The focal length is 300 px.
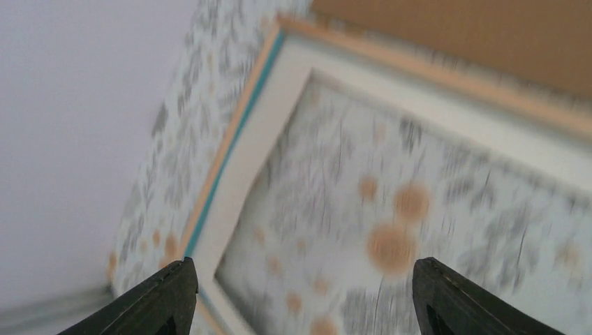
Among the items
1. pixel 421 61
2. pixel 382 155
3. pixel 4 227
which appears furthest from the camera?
pixel 4 227

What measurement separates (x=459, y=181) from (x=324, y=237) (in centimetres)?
12.5

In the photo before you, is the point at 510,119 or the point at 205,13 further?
the point at 205,13

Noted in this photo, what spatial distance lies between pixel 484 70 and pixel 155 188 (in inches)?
17.05

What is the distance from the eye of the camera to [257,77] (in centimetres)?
31.9

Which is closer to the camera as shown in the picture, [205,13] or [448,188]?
[448,188]

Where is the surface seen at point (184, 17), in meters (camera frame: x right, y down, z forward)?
(-0.158, -0.209, 0.419)

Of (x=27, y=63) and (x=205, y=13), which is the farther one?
(x=205, y=13)

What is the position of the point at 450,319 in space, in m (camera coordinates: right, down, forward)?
(0.037, 0.037, 0.073)

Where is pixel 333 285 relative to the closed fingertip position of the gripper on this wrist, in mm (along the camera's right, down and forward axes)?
(31, 74, 180)

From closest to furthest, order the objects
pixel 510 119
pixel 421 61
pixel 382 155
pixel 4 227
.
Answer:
pixel 510 119
pixel 421 61
pixel 382 155
pixel 4 227

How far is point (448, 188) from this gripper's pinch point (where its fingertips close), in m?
0.173

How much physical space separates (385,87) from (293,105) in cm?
9.6

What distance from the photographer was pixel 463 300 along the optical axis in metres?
0.065

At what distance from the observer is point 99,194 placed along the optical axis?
0.457 m

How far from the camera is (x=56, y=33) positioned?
1.070 ft

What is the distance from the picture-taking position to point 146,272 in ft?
1.479

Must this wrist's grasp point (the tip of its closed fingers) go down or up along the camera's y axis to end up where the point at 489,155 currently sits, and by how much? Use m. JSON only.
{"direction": "up", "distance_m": 0.043}

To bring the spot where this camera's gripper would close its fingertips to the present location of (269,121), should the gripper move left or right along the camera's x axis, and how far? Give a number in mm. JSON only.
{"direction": "left", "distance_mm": 33}

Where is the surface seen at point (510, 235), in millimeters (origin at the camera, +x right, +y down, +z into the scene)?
(144, 47, 202)

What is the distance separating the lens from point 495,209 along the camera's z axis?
0.208m

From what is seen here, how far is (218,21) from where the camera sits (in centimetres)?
39.1

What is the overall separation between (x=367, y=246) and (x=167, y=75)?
0.371m

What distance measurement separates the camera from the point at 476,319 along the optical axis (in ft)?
0.199

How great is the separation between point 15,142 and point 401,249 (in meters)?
0.435

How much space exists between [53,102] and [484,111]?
1.470 ft

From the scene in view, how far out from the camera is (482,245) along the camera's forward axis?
0.211 m
